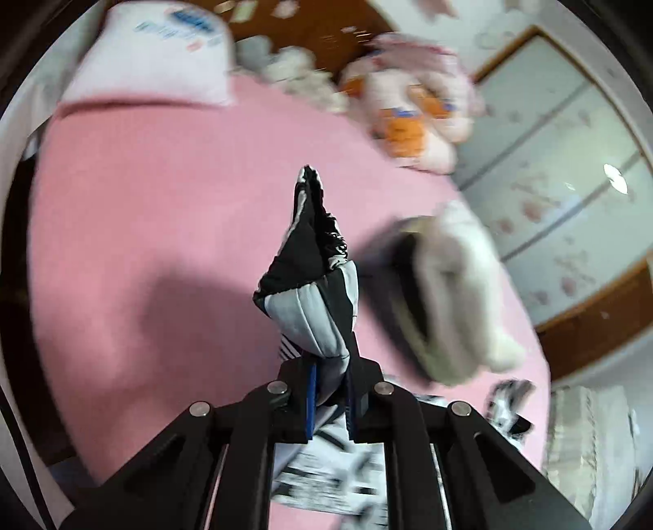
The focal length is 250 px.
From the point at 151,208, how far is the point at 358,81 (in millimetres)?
888

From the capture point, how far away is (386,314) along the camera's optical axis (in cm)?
33.1

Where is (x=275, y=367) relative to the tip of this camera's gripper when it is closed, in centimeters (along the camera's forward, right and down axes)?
(9.6, -4.9, 5.2)

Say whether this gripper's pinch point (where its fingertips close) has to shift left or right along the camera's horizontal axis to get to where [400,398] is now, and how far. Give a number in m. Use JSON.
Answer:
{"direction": "right", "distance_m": 0.023}

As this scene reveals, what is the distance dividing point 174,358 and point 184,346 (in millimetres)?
15

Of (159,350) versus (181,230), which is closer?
(159,350)

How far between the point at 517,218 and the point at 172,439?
7.146 ft

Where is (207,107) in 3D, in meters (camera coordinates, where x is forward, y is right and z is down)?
(0.345, -0.215, -0.307)

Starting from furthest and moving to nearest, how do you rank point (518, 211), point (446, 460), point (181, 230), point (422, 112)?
point (518, 211)
point (422, 112)
point (181, 230)
point (446, 460)

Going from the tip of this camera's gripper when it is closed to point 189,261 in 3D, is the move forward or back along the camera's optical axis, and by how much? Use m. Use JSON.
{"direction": "forward", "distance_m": 0.099}

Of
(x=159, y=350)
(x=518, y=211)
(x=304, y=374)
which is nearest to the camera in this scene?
(x=304, y=374)

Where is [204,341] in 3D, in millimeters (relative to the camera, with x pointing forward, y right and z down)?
(201, -108, 57)

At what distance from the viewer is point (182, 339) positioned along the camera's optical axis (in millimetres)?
190

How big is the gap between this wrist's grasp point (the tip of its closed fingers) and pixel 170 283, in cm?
17.0

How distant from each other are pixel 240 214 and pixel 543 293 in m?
2.224

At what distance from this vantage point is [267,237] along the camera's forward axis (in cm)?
30.1

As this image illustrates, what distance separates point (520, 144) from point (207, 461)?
2276 millimetres

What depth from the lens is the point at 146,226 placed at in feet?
0.714

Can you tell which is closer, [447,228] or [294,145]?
[447,228]

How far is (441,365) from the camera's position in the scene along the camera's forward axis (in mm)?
284

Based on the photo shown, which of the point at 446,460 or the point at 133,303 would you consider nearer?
the point at 446,460

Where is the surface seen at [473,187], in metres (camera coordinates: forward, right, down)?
(1.705, 1.177, -0.719)

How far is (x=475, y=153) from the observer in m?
1.616

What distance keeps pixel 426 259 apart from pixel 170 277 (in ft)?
0.882

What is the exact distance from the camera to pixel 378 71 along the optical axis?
693 mm

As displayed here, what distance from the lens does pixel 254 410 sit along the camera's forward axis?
64mm

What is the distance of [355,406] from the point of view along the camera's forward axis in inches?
2.74
